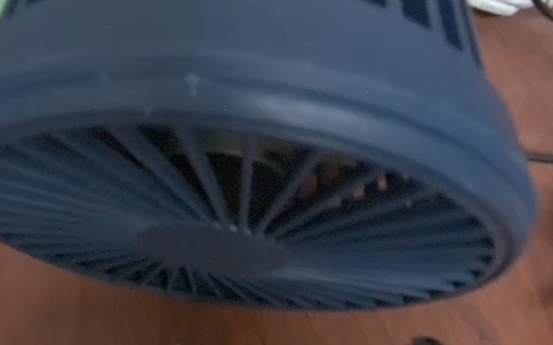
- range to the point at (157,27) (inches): 2.4
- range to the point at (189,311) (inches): 6.8
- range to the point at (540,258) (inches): 7.4
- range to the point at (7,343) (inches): 6.4
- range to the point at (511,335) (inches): 7.0
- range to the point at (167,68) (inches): 2.3
